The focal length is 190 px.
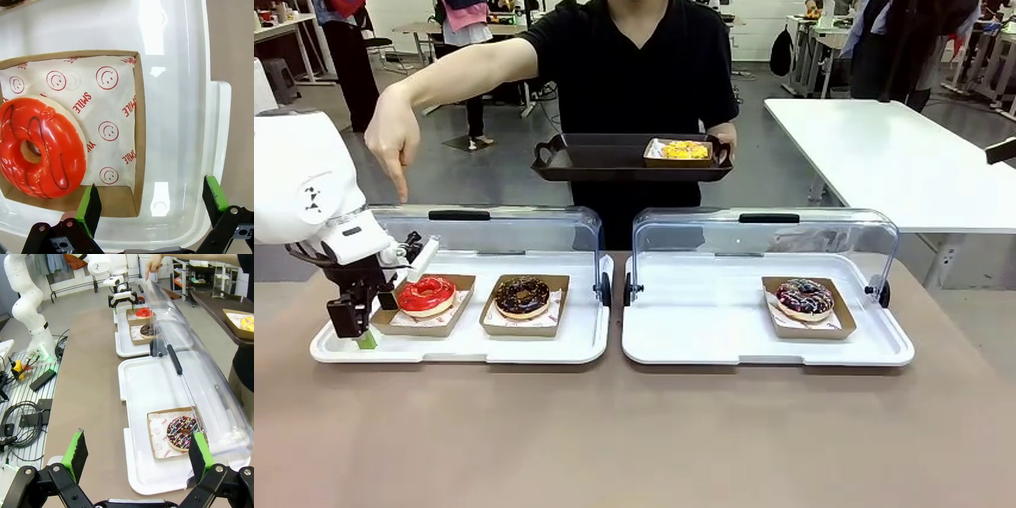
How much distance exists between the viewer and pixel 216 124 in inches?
5.76

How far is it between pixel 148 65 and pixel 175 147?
0.251 feet

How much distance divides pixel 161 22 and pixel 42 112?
118mm

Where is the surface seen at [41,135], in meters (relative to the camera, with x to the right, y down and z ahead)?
(-0.067, 0.006, 0.140)

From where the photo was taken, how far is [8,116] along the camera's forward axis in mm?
140

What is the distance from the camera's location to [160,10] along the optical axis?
13.4 cm

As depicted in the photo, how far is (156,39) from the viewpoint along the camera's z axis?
14.2cm

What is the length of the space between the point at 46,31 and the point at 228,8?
0.16 meters

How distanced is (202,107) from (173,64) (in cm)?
4.2

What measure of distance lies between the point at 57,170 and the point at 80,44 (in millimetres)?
103

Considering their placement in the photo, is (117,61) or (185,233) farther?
(185,233)

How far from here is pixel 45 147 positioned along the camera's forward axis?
0.467 feet

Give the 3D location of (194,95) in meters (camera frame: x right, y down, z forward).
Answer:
(0.056, -0.027, 0.151)

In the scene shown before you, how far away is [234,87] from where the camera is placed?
14.9cm

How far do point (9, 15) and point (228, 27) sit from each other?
19.1cm

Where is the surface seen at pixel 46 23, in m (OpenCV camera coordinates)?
(-0.066, -0.085, 0.132)

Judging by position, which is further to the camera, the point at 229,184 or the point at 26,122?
the point at 229,184

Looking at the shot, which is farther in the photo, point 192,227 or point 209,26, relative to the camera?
point 192,227

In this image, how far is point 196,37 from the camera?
0.452 feet

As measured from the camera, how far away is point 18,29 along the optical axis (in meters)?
0.13

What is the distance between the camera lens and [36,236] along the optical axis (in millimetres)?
84
